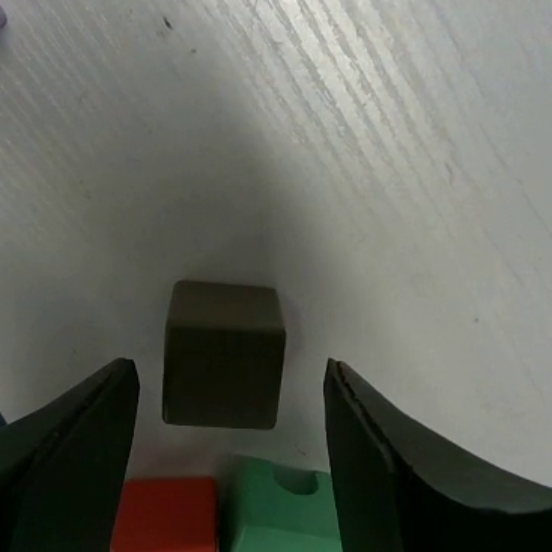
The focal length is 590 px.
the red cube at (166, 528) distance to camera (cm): 17.0
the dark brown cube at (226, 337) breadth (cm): 2.8
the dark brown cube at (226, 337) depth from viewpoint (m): 0.140
